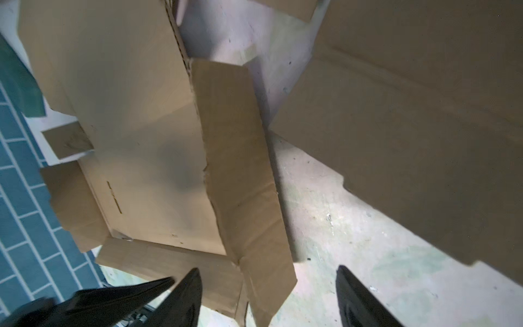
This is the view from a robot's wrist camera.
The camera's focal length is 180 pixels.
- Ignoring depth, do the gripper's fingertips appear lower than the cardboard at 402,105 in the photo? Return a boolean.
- True.
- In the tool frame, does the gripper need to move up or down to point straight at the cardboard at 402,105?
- For pointing at the cardboard at 402,105, the required vertical shift in the gripper's own frame is up.
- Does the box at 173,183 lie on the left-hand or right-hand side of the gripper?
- The lateral correction needed for the box at 173,183 is to the left.
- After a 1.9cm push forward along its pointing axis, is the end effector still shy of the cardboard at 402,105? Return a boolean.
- True
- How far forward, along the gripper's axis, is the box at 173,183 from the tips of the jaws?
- The forward distance from the fingertips along the tool axis to the box at 173,183 is 12.1cm.
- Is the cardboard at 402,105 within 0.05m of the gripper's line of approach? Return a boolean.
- False
